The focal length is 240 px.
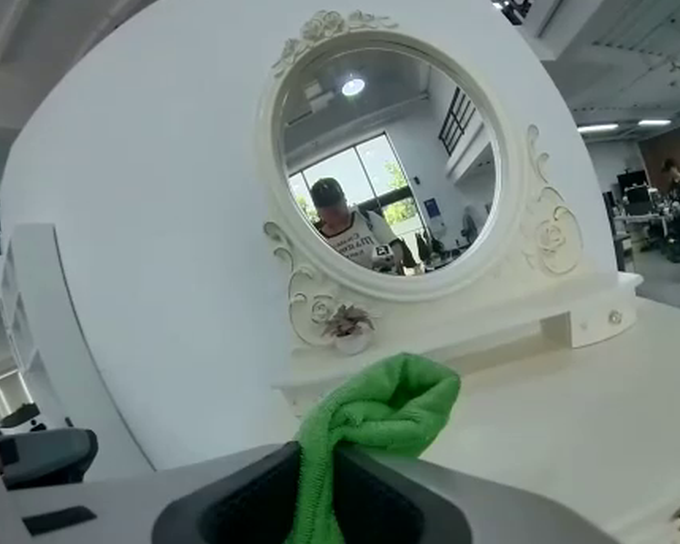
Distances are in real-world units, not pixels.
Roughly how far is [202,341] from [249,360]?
17.4 cm

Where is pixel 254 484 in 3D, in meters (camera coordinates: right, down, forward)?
(-0.027, 0.066, 0.054)

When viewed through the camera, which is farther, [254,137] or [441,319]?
[254,137]

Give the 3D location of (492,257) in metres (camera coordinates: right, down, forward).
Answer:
(0.301, -0.037, 0.445)

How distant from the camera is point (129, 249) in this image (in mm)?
679

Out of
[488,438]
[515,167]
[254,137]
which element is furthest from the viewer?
[254,137]

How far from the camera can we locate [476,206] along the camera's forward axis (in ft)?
1.549

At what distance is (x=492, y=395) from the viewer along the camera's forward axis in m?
0.304

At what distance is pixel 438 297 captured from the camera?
0.469 m

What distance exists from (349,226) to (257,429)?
0.485 m

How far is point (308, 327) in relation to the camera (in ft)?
1.719

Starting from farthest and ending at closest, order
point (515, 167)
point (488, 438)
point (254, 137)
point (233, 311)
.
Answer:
1. point (233, 311)
2. point (254, 137)
3. point (515, 167)
4. point (488, 438)

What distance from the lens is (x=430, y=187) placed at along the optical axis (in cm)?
49.5

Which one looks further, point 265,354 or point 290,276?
point 265,354

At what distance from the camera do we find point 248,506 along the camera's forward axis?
48 millimetres

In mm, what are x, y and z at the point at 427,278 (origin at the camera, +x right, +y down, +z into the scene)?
(176, 9, 476)

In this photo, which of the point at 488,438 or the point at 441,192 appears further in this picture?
the point at 441,192

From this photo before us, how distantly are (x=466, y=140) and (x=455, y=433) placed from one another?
548 mm

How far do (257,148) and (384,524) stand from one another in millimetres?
636

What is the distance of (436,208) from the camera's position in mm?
495

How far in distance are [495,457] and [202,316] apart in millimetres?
732

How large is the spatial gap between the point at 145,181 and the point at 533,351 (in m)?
1.120

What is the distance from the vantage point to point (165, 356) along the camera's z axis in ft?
2.215
